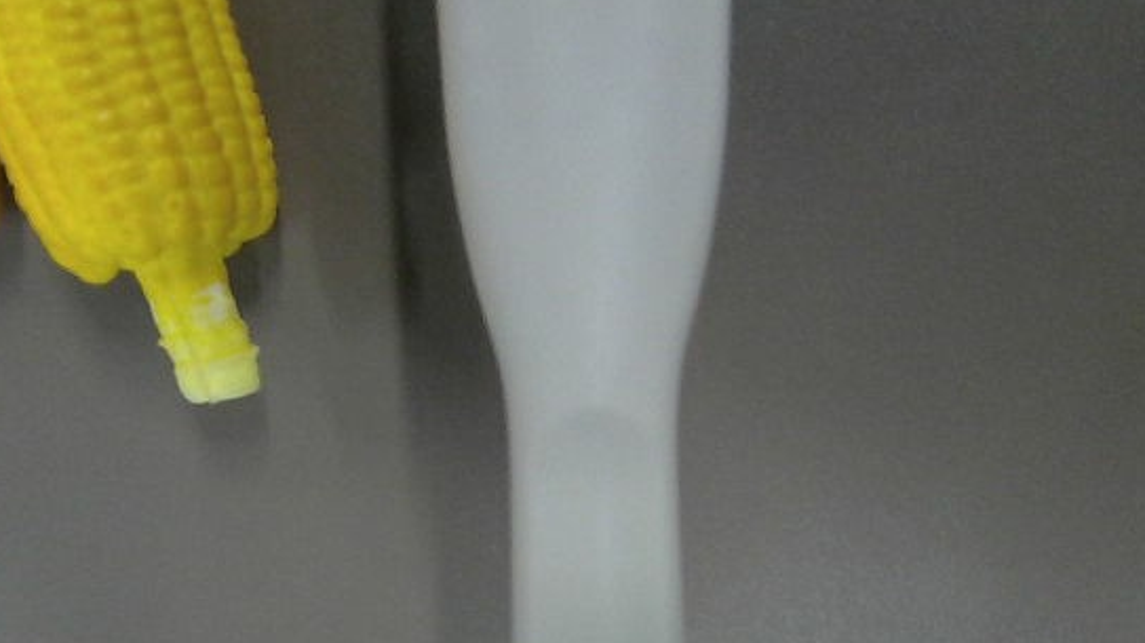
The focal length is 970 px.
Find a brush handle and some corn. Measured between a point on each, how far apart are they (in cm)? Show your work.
Brush handle: pixel (585, 34), depth ~ 12.5 cm
Corn: pixel (93, 28), depth ~ 17.3 cm
Difference in the image plane ~ 8.6 cm
Depth difference = 17.3 - 12.5 = 4.8 cm
Straight-line distance = sqrt(difference in the image plane**2 + depth difference**2) = sqrt(8.6**2 + 4.8**2) = 9.8 cm
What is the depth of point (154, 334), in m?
0.237
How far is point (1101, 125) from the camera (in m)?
0.200
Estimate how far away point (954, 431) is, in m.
0.220
